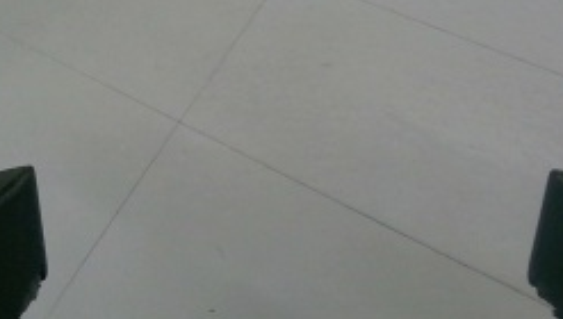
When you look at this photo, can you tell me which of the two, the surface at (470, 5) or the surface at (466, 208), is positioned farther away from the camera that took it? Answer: the surface at (470, 5)
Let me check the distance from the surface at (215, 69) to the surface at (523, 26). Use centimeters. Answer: 13.5 cm
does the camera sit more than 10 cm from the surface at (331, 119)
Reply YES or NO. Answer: YES
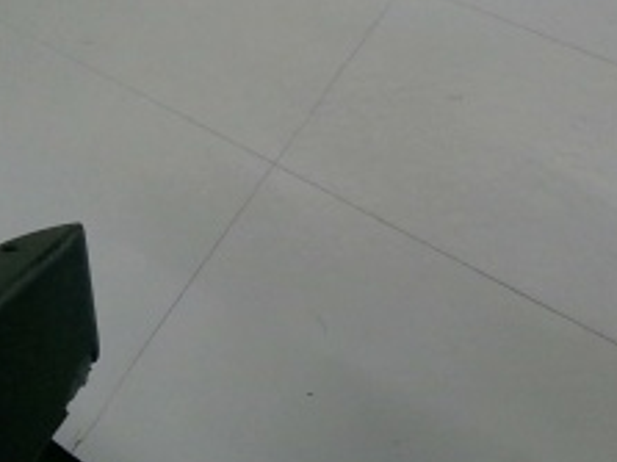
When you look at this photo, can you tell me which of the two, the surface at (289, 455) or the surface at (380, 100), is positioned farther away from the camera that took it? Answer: the surface at (380, 100)
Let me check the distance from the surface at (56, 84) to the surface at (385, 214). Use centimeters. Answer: 13.7 cm
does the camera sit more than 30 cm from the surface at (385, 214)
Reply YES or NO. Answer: NO
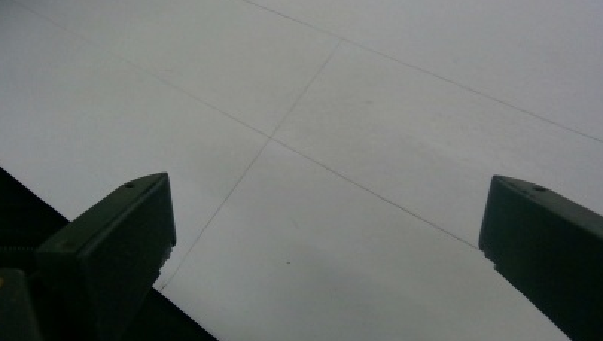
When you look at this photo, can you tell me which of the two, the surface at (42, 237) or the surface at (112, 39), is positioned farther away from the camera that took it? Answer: the surface at (112, 39)
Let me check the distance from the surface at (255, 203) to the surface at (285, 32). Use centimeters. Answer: 13.2 cm
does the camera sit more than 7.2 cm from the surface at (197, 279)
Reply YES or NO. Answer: YES
